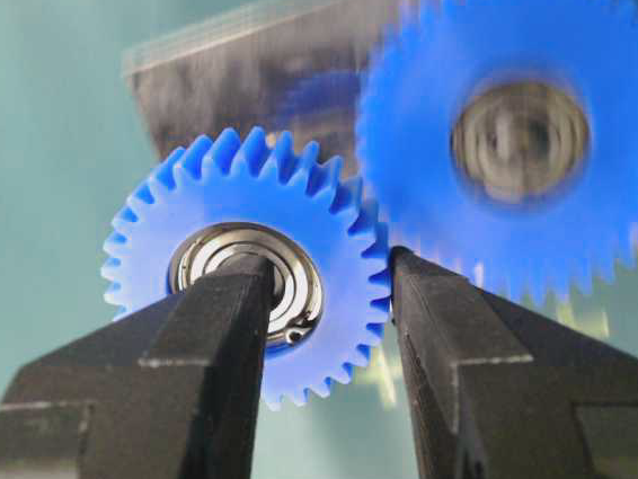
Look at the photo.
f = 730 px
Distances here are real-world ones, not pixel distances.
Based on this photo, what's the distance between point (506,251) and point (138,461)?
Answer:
13.5 centimetres
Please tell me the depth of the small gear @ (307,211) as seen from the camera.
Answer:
16.4 centimetres
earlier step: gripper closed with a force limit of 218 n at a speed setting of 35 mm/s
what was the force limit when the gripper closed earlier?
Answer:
218 n
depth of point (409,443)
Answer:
28.3 centimetres
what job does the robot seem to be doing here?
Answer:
handling or assembling gears
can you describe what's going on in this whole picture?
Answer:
two dark gripper fingers reach in from the bottom, around a blue toothed gear with a metal bearing in its middle. a second blue gear sits blurred at the upper right, next to a shiny metallic piece. the surface behind them is a greenish teal.
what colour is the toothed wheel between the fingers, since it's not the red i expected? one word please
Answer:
blue
